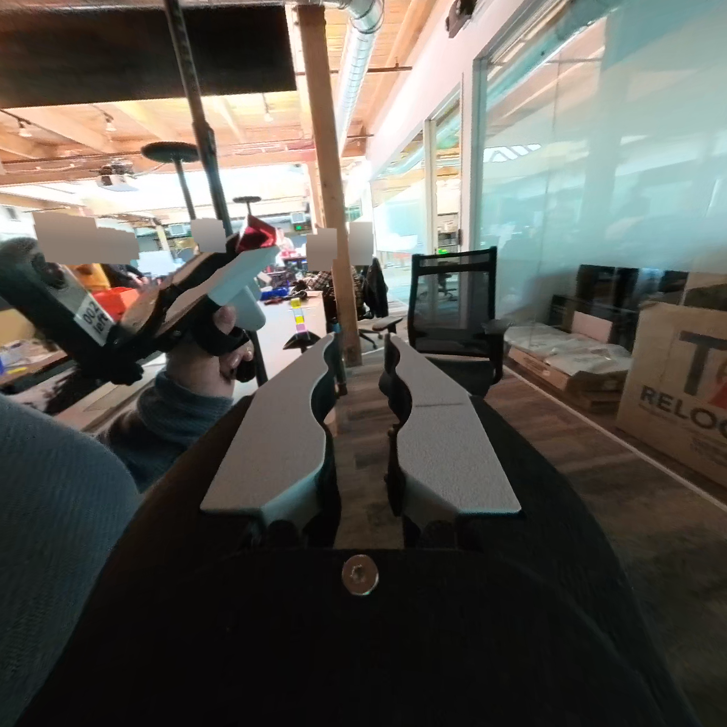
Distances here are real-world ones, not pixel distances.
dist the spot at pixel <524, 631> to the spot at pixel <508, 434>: 4.5 centimetres
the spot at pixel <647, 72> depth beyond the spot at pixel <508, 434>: 123.6 centimetres
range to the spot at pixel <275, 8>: 225.4 centimetres
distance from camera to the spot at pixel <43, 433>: 19.4 centimetres
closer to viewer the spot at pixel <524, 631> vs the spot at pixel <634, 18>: the spot at pixel <524, 631>
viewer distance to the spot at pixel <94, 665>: 4.4 centimetres
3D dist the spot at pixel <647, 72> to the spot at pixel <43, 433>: 223.8 centimetres
